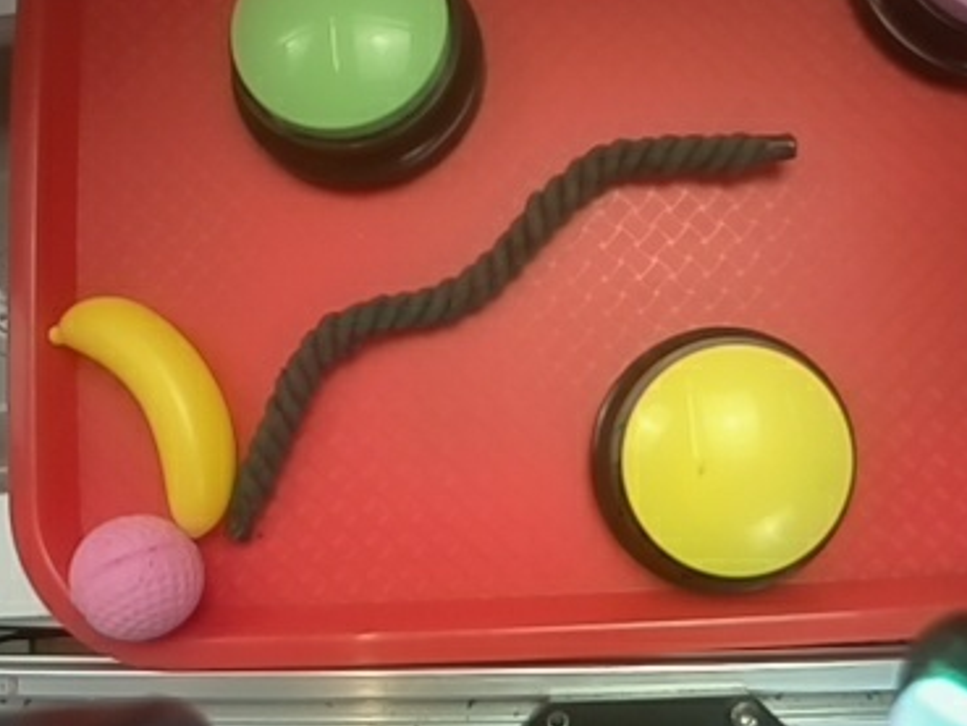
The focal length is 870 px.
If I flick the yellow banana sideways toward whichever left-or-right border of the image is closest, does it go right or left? Left
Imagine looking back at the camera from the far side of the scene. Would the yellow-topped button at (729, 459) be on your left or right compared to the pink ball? Left
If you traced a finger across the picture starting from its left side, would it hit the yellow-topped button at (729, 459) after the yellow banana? Yes
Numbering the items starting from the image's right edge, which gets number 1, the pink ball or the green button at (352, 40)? The green button
